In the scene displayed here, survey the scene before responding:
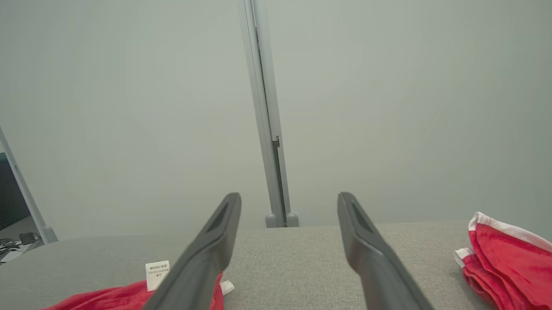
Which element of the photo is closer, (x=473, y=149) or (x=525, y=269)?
(x=525, y=269)

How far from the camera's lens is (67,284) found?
35.8 cm

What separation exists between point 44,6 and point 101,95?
29.9 centimetres

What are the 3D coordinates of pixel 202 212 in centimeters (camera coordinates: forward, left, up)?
(82.9, 25.8, -20.2)

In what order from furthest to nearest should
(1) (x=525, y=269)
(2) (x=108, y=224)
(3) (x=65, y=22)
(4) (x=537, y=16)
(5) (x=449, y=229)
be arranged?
(2) (x=108, y=224) → (3) (x=65, y=22) → (4) (x=537, y=16) → (5) (x=449, y=229) → (1) (x=525, y=269)

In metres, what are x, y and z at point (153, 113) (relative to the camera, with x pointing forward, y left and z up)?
(0.768, 0.381, 0.126)

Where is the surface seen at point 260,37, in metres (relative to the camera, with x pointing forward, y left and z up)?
(0.664, 0.041, 0.310)

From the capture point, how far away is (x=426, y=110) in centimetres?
62.6

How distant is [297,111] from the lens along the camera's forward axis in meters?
0.69

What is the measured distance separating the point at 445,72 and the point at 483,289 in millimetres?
552

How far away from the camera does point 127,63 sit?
2.433ft

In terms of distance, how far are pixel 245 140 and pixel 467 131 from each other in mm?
616

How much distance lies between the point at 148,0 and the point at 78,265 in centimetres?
67.5

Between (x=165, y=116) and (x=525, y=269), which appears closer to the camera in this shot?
(x=525, y=269)

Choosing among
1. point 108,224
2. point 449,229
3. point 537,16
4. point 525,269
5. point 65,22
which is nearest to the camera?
point 525,269

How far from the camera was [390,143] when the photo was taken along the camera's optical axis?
66.4 cm

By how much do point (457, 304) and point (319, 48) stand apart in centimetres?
60.3

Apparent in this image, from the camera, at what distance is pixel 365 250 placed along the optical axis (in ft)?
0.24

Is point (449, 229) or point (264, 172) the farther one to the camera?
point (264, 172)

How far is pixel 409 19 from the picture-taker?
0.59 metres

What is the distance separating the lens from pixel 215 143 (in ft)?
2.49

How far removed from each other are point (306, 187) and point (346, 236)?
2.189 ft

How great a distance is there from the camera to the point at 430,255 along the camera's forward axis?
1.039 ft
